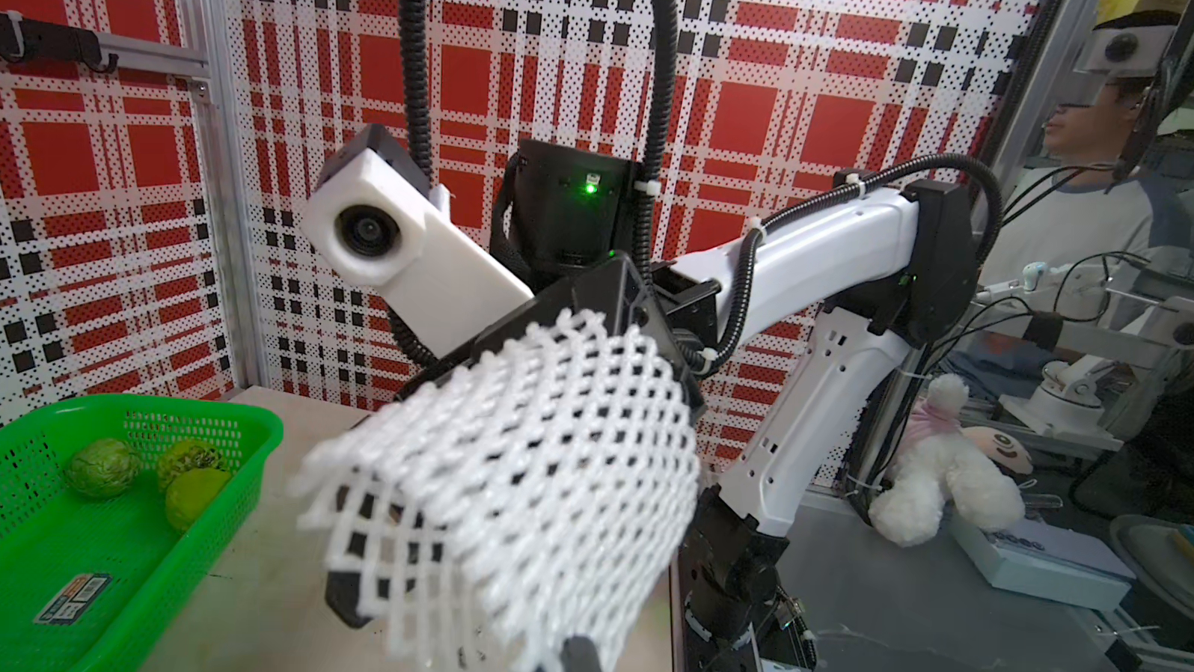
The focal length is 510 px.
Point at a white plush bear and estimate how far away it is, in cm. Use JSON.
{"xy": [943, 469], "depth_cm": 71.9}
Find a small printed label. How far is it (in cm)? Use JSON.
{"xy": [75, 597], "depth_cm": 47.2}
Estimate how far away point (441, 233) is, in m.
0.18
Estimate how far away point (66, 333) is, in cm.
61.0
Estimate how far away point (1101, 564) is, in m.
0.65
